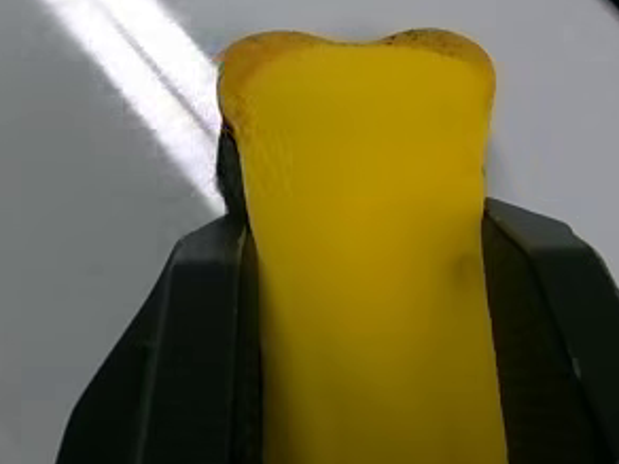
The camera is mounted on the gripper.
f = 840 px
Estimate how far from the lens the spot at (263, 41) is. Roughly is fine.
Roughly 10 cm from the viewpoint.
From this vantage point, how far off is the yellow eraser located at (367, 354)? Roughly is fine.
The depth is 9 cm.
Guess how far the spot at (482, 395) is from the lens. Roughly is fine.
Maybe 9 cm.
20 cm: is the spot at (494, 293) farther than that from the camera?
no
